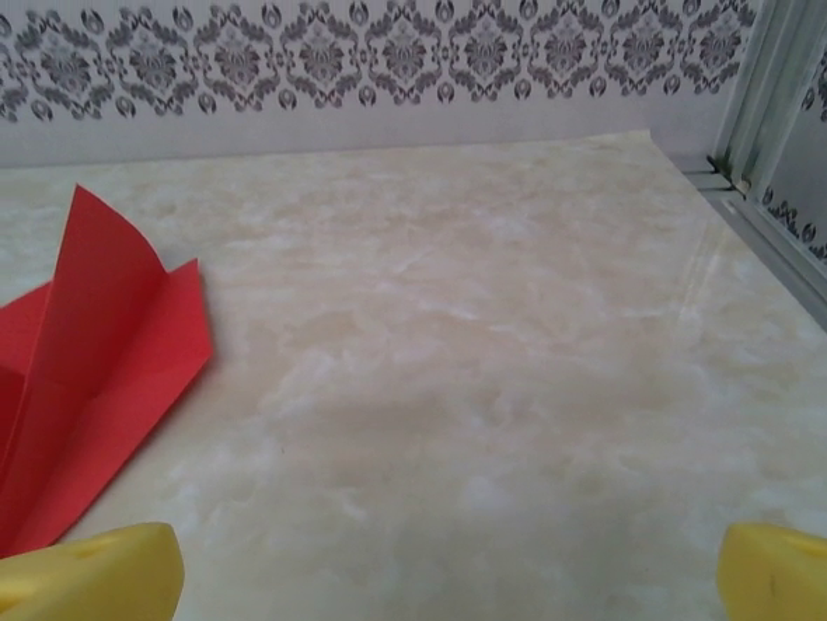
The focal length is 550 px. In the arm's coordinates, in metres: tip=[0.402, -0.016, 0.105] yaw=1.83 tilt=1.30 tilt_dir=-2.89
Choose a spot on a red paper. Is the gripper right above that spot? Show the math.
Red paper: at (104, 344)
Spot straight below the gripper: below the picture
Error right in the picture ≈ -0.157 m
Error up in the picture ≈ 0.144 m
Picture right, in the arm's axes = (cos(yaw), sin(yaw)) = (cos(1.83), sin(1.83)) = (-0.256, 0.967)
Picture up, in the arm's axes = (-sin(yaw), cos(yaw)) = (-0.967, -0.256)
Move = error right · picture right + error up · picture up = -0.157 · (-0.256, 0.967) + 0.144 · (-0.967, -0.256) = (-0.099, -0.189) m
Target = tip + move = (0.402, -0.016) + (-0.099, -0.189) = (0.303, -0.205) m
Distance to move = √((-0.099)² + (-0.189)²) = 0.213 m
Lined up (within 0.02 m)? 0.213 ≥ 0.02, so no
